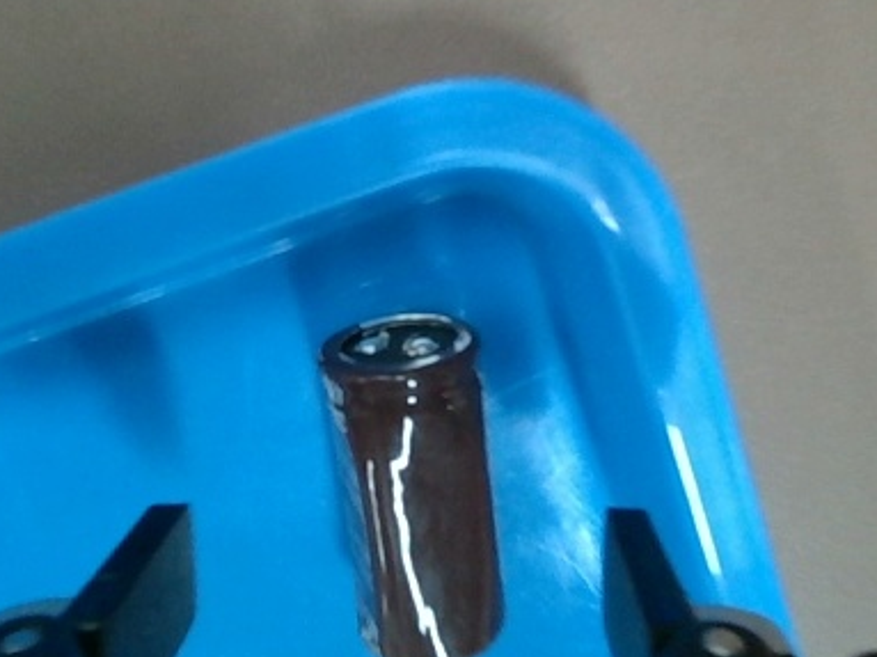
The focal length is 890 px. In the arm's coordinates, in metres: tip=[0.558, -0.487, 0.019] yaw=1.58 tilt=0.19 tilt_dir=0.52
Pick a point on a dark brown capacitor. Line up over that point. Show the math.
Dark brown capacitor: at (411, 509)
Going straight down, the gripper lands at: (395, 576)
Offset right in the image ≈ 0.003 m
Offset up in the image ≈ 0.015 m
Image right, in the arm's axes = (cos(yaw), sin(yaw)) = (cos(1.58), sin(1.58)) = (-0.009, 1.000)
Image up, in the arm's axes = (-sin(yaw), cos(yaw)) = (-1.000, -0.009)
Move = offset right × image right + offset up × image up = 0.003 × (-0.009, 1.000) + 0.015 × (-1.000, -0.009) = (-0.015, 0.003) m
Target = tip + move = (0.558, -0.487) + (-0.015, 0.003) = (0.543, -0.484) m
Length of the move = √((-0.015)² + 0.003²) = 0.015 m
Lined up to begin with (within 0.02 m)? 0.015 < 0.02, so yes
